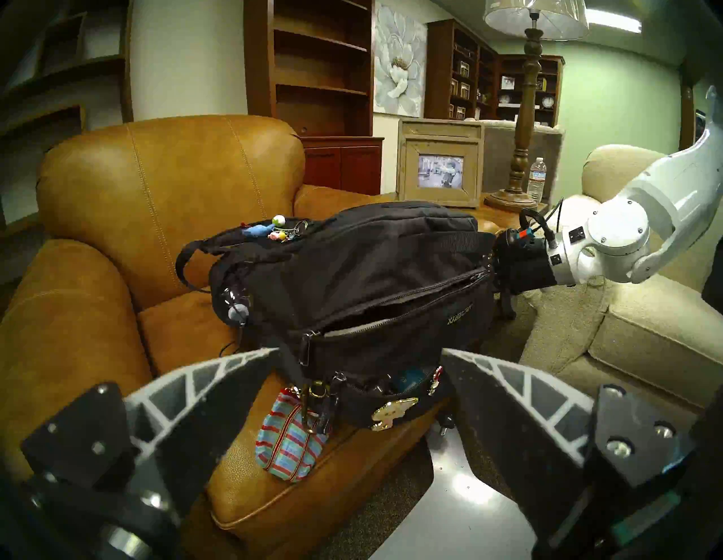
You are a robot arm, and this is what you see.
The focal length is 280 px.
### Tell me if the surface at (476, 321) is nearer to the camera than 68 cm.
Yes.

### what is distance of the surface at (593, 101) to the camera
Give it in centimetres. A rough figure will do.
It's about 292 cm away.

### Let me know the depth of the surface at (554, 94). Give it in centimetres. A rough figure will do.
I'd say 315 cm.

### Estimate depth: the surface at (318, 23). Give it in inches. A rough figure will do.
I'd say 67 in.

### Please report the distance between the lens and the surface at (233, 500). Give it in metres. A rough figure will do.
Around 0.27 m.

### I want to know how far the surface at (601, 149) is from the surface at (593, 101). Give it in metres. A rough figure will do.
Somewhere around 3.33 m.

